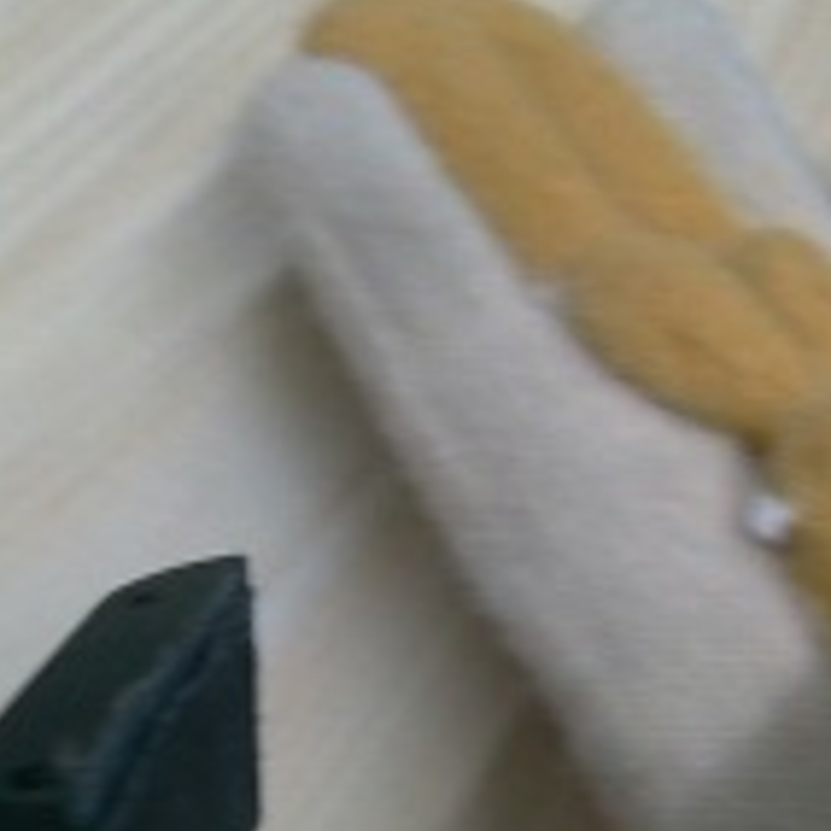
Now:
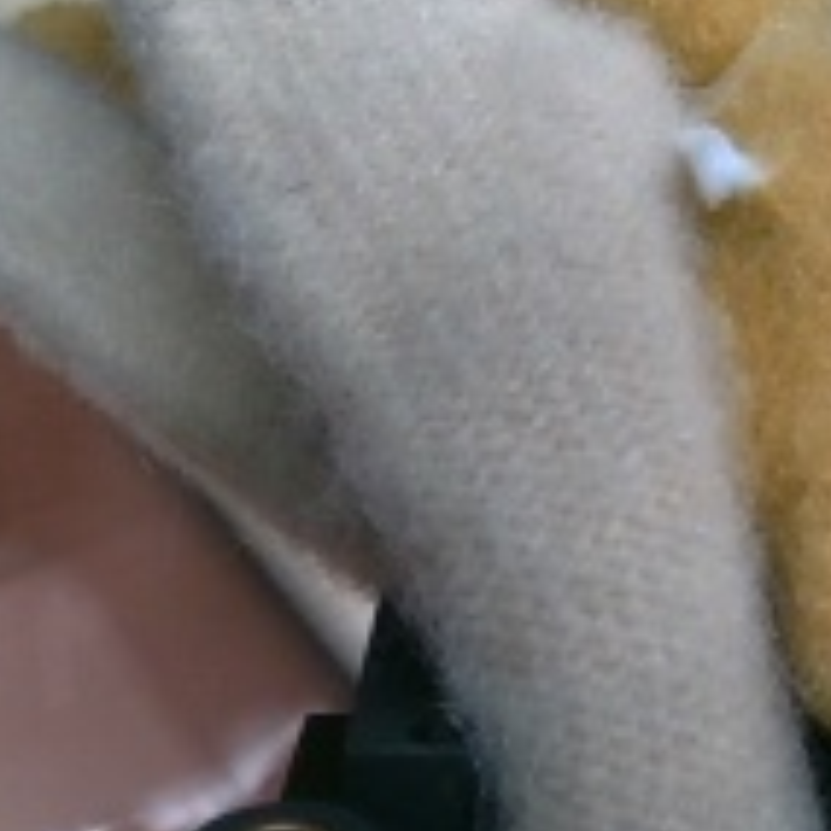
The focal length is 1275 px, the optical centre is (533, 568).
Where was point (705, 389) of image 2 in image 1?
moved
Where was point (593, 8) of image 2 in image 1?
moved
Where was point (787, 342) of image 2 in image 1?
moved
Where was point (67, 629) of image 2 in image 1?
out of view
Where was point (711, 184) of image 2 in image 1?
moved
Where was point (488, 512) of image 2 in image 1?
moved
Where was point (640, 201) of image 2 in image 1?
moved
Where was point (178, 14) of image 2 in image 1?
moved
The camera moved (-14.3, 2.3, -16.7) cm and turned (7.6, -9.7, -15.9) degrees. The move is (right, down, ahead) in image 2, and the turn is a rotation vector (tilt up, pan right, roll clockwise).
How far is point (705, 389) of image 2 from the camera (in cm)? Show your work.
In image 1: it moved, so can't triangulate
Depth ≈ 8.1 cm
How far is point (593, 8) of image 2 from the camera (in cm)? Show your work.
In image 1: it moved, so can't triangulate
Depth ≈ 8.5 cm
